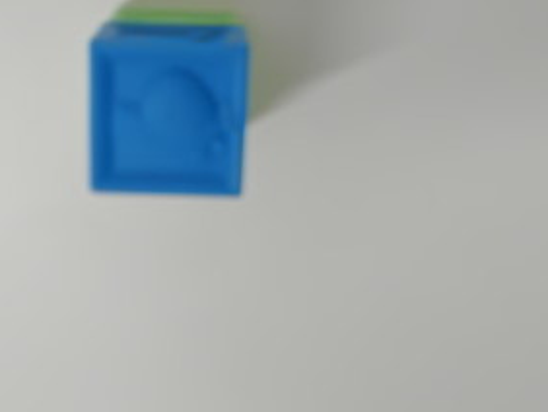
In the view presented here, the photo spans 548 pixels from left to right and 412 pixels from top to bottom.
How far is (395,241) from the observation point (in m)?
0.467

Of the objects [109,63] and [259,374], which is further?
[259,374]

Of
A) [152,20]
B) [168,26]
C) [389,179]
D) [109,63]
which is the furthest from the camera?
[389,179]

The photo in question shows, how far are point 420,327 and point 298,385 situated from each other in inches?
2.56

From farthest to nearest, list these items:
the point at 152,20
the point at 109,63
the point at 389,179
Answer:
1. the point at 389,179
2. the point at 152,20
3. the point at 109,63

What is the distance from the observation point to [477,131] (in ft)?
1.494

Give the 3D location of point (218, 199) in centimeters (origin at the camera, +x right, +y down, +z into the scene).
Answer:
(-2.6, -0.3, 45.4)

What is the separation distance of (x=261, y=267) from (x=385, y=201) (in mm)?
65

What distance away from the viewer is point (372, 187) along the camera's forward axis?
45.8cm

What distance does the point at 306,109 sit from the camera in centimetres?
44.6

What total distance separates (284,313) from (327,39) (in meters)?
0.130

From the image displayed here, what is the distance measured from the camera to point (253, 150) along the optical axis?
1.472 ft

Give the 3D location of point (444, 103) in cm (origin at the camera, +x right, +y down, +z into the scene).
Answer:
(7.5, -4.5, 45.0)

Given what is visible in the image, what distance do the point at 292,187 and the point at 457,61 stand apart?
9.1 cm

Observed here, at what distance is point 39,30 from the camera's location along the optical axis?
1.394 feet

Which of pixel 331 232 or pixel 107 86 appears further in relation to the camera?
pixel 331 232

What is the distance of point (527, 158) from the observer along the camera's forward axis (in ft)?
1.513

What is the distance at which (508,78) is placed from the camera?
1.476 ft

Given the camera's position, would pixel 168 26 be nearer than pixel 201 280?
Yes

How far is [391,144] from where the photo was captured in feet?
1.488

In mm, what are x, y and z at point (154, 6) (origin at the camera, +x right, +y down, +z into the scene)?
(-52, -87, 426)

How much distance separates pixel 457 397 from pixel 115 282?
0.577 feet

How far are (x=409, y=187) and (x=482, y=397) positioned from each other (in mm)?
114
